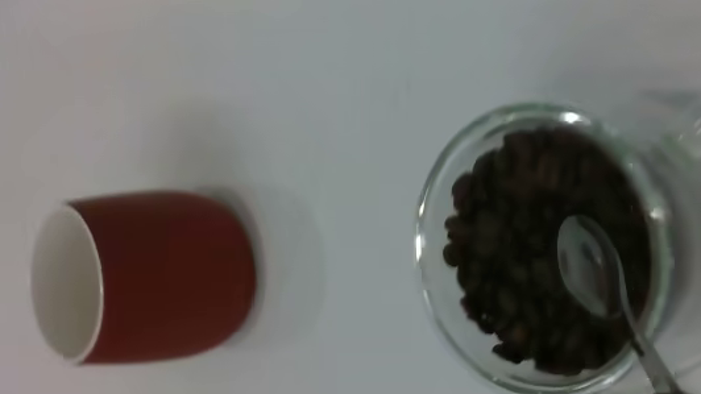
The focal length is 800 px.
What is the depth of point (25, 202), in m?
0.618
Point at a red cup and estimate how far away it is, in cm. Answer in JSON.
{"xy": [145, 276], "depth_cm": 38.2}
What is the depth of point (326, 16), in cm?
39.6
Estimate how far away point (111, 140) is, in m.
0.532
